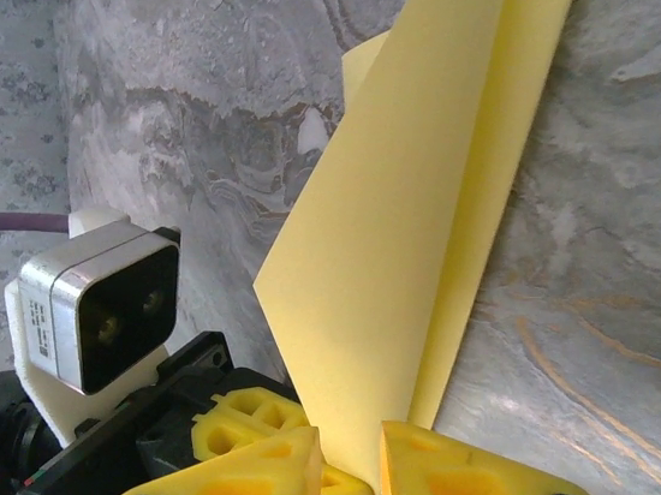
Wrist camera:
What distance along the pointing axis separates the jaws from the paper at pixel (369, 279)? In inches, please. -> 1.5 in
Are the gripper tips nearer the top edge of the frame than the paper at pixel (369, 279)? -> no
